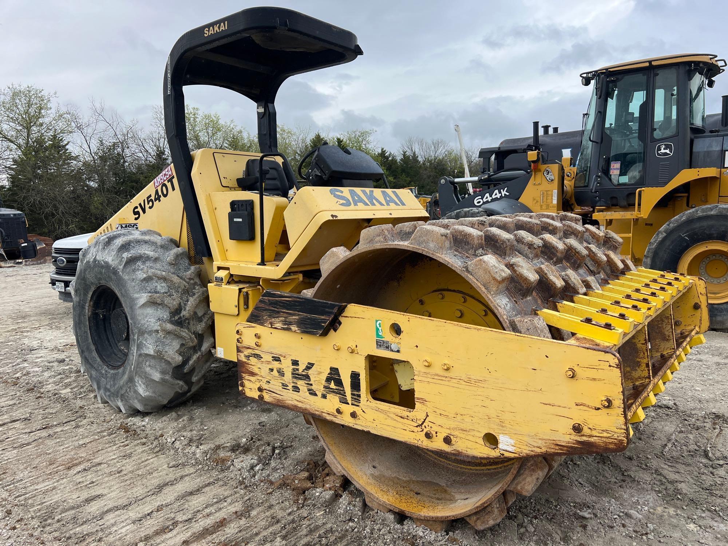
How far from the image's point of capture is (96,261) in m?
3.73

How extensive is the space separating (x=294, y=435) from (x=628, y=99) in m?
6.32

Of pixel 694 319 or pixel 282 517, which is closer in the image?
pixel 282 517

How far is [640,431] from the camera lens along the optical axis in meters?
3.32

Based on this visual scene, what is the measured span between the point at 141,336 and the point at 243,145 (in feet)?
92.2

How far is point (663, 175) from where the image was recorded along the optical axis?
266 inches

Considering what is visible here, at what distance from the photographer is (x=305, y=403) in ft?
8.07

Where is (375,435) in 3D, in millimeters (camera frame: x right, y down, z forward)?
(59, 841, 2758)

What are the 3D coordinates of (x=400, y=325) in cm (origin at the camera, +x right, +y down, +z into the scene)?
(15, 21, 212)

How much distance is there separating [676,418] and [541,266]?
210 centimetres

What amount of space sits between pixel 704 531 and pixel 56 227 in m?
21.9

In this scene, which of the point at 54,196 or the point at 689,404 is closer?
the point at 689,404

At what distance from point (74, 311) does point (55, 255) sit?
376 cm

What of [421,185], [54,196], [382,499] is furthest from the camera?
[421,185]

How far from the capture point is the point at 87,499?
275 cm

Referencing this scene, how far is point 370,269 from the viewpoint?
273cm

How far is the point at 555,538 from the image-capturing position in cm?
229

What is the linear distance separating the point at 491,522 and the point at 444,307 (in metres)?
1.02

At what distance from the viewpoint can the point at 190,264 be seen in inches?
145

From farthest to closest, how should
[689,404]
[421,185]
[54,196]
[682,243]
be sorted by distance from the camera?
1. [421,185]
2. [54,196]
3. [682,243]
4. [689,404]

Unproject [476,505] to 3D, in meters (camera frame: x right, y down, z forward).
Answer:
(0.44, 0.91, 2.09)

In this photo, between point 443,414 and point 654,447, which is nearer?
point 443,414

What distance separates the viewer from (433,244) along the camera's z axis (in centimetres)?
212
